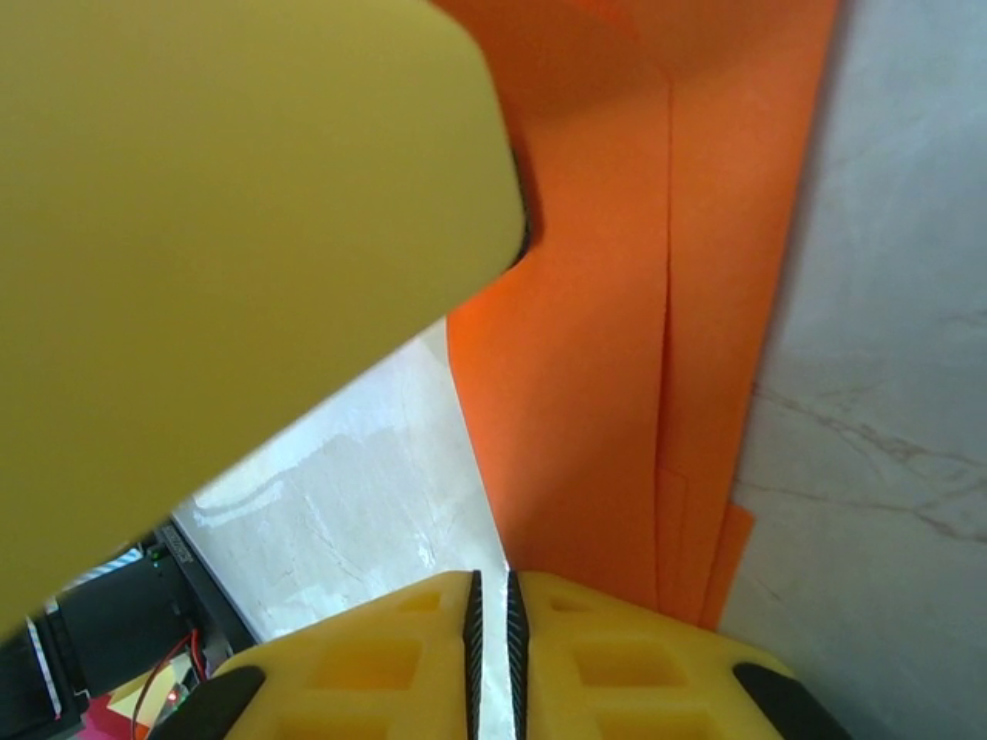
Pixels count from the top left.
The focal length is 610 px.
the thin orange paper sheet at pixel (557, 346) separation from fingertips	44 mm.
